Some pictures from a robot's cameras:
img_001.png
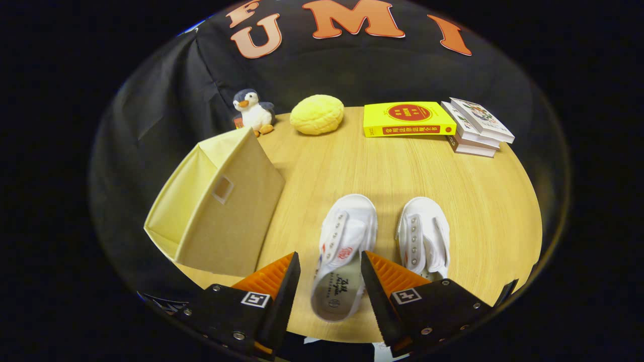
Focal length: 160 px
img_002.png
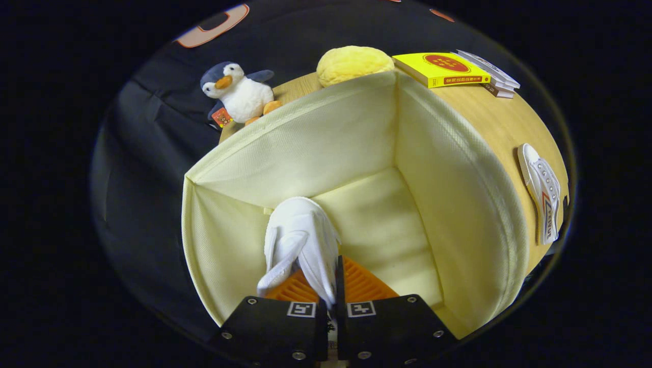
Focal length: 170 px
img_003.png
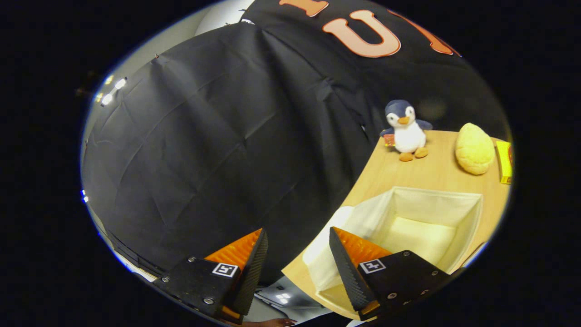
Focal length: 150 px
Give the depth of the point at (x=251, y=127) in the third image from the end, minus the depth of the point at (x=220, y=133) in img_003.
-33.9 cm.
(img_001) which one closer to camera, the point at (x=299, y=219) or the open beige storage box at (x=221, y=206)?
The open beige storage box at (x=221, y=206).
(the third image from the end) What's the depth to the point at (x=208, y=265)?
15.4 cm.
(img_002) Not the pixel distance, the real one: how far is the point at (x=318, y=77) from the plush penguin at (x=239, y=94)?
17.3 cm.
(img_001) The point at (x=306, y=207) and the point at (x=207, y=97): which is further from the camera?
The point at (x=207, y=97).
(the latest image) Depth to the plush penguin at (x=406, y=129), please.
36.2 cm.
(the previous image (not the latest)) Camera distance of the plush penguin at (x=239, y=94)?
26.1 cm.
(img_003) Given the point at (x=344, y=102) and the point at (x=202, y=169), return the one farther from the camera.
The point at (x=344, y=102).
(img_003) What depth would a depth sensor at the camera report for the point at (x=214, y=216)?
61.8 cm.
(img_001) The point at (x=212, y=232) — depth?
17.2 cm.
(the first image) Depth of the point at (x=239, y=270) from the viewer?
21.5 cm.
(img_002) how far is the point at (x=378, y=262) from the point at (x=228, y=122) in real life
45.0 cm.
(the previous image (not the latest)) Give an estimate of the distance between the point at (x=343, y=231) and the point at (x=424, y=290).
16.4 cm.
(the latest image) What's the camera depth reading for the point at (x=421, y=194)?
18.5 cm.
